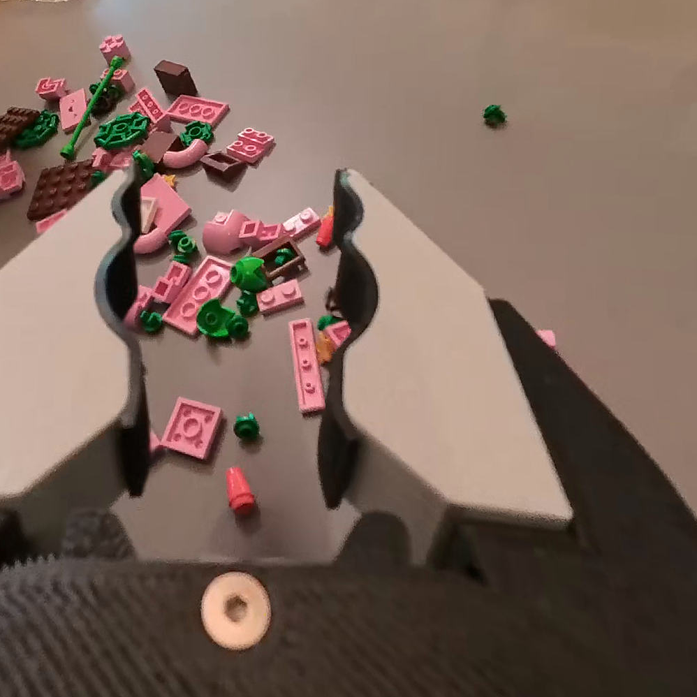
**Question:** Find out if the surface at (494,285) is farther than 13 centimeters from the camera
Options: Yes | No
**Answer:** Yes

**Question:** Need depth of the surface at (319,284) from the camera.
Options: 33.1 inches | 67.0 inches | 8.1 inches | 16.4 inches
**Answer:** 8.1 inches

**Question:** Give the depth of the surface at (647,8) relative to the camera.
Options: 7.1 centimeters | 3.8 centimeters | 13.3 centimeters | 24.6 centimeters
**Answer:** 24.6 centimeters

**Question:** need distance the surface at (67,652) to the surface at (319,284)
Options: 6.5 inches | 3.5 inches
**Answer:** 6.5 inches

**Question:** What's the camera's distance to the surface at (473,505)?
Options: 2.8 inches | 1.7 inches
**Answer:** 2.8 inches

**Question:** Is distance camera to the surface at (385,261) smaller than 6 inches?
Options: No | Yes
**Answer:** Yes

